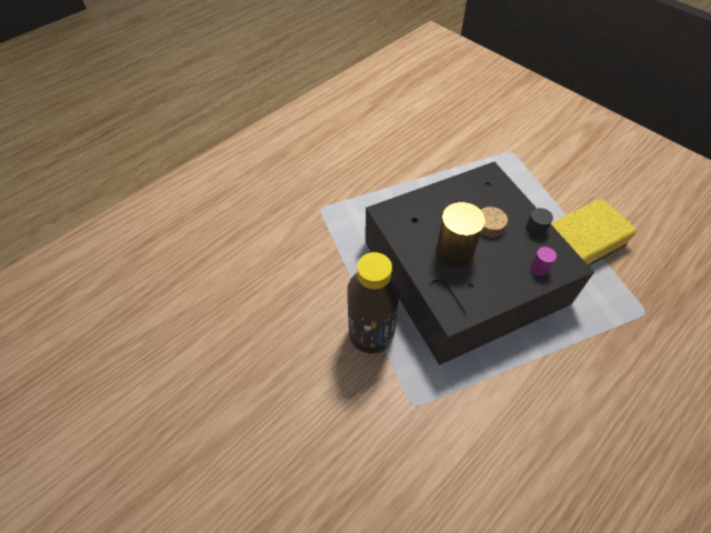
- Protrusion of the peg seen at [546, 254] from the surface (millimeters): 24
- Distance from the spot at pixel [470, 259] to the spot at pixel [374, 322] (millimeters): 120
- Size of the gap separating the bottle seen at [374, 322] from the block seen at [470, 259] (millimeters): 21
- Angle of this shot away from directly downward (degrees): 35
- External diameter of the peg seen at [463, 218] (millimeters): 40
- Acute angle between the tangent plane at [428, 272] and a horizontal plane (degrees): 0
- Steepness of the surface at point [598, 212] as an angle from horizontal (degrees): 0
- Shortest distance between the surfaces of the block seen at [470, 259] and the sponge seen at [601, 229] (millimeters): 20
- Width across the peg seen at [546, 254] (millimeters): 18
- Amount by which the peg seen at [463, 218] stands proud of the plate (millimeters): 54
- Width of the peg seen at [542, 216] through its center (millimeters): 23
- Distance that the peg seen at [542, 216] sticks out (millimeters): 21
